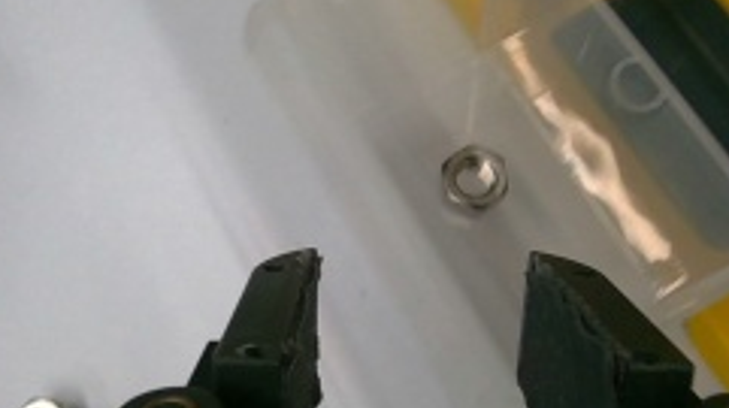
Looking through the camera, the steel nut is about 0.255 m away.
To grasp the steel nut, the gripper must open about 0.024 m.
